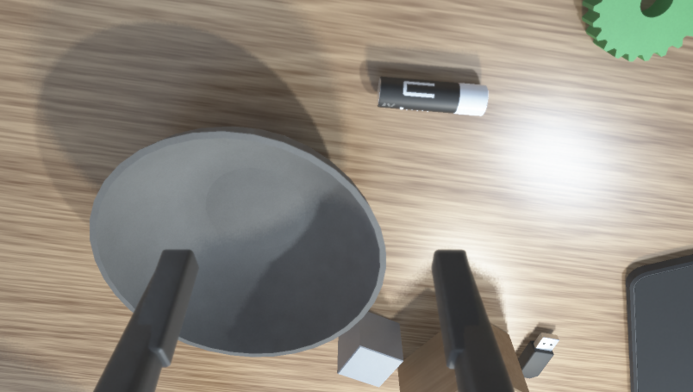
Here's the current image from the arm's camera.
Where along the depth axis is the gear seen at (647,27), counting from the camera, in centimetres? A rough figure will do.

The camera is 20 centimetres from the gear seen at (647,27).

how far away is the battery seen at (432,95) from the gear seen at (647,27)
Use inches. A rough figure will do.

Somewhere around 4 inches.

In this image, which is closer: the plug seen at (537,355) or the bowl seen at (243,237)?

It looks like the bowl is nearer.

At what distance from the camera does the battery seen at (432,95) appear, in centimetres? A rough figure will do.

Approximately 21 centimetres.

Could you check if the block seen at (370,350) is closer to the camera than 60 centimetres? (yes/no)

yes

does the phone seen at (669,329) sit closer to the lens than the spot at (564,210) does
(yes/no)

no

